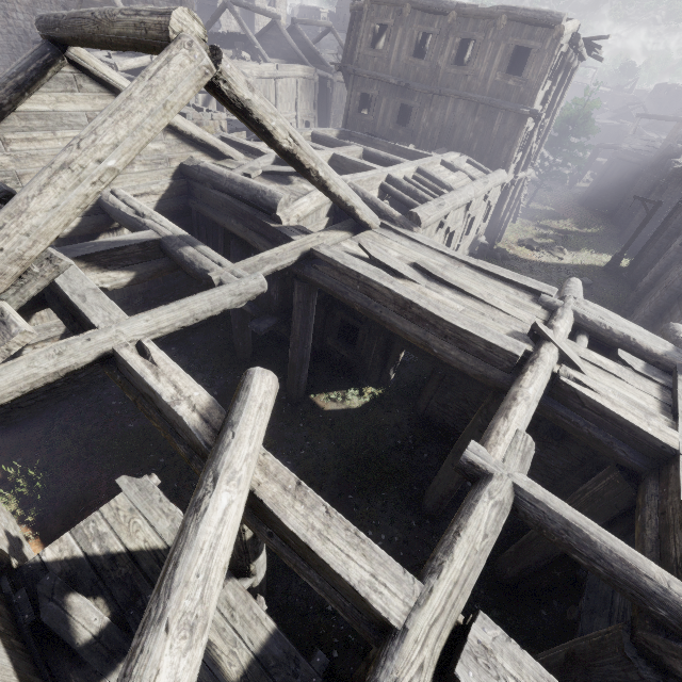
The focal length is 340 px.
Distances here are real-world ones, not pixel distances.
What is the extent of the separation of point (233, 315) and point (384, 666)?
29.9 ft

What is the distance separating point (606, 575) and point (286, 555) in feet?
9.98

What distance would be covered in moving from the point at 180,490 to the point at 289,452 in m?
2.79

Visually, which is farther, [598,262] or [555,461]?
[598,262]

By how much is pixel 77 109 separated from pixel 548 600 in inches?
571

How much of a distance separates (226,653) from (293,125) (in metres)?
33.3

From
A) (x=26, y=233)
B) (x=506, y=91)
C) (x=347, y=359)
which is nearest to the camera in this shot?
(x=26, y=233)

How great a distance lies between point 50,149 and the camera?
6637 mm

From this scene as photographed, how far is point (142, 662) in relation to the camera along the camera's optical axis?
1.99 metres

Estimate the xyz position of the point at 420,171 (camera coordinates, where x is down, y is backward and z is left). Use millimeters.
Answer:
(-5950, -11938, -2779)

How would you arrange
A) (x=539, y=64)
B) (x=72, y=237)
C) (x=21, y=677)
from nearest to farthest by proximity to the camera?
(x=21, y=677)
(x=72, y=237)
(x=539, y=64)

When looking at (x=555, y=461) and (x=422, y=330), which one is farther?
(x=555, y=461)

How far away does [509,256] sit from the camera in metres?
22.8

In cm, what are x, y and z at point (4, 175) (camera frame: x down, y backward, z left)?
(-306, -630, 621)

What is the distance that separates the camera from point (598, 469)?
26.0 ft

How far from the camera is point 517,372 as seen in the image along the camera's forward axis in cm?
549

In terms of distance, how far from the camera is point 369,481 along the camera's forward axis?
909 centimetres

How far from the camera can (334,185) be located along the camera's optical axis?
6324 millimetres

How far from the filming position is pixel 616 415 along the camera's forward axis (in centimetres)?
471

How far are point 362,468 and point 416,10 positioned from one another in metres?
19.5

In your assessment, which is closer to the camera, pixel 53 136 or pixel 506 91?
pixel 53 136

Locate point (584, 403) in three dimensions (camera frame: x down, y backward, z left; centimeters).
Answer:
(90, -495, -353)

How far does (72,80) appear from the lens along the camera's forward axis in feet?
21.2
